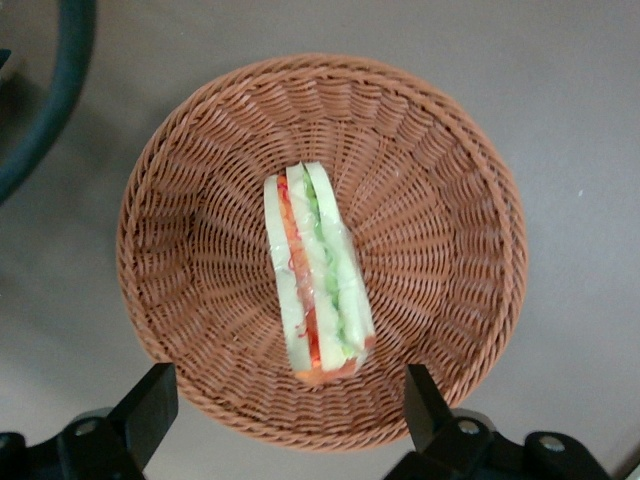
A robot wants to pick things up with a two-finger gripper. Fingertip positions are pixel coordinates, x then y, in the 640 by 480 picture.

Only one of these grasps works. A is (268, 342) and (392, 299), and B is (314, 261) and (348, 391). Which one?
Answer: A

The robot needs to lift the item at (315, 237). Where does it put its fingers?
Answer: [[269, 327], [383, 299]]

